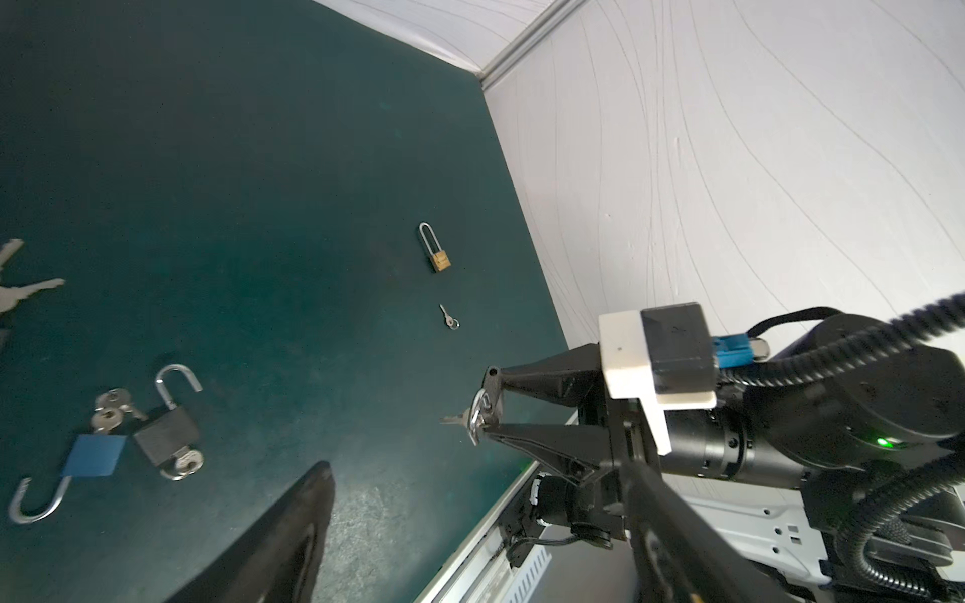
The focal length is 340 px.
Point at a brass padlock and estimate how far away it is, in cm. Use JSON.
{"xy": [440, 260], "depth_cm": 51.3}
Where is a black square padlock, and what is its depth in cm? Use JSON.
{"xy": [172, 432], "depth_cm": 25.8}
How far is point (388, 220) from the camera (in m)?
0.476
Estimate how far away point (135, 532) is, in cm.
24.0
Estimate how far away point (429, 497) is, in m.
0.414
